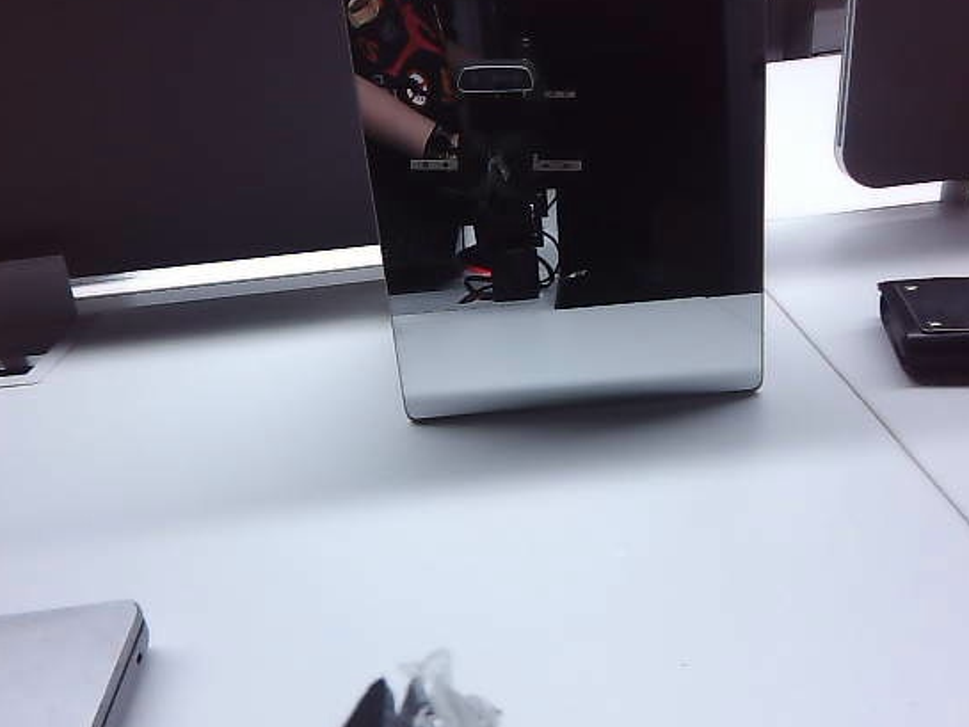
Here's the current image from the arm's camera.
Q1. Give the distance from the end effector fingertips to the laptop at (11,701). Tell me briefly.
A1. From the end effector fingertips to the laptop at (11,701) it is 0.253 metres.

